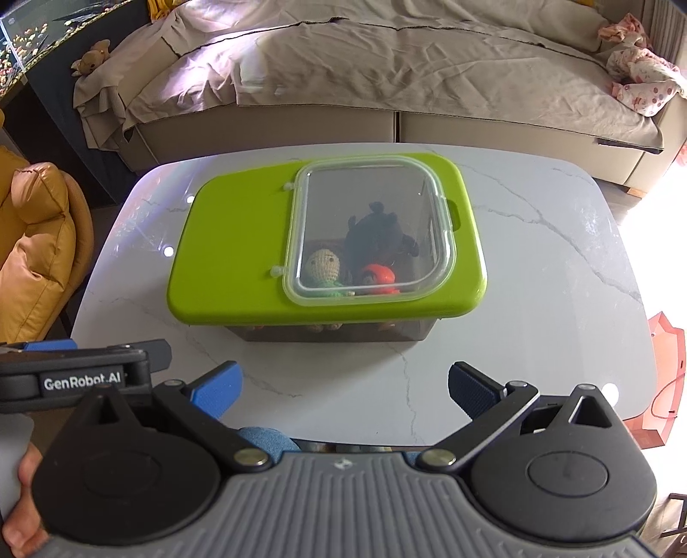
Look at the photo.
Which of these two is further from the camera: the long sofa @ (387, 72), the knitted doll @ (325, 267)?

the long sofa

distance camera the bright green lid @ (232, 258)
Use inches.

14.1 in

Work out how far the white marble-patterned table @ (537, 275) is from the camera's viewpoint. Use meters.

0.469 m

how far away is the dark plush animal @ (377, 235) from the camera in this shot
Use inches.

13.7 in

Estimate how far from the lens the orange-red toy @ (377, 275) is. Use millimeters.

326 mm

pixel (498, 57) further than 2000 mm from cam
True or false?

false

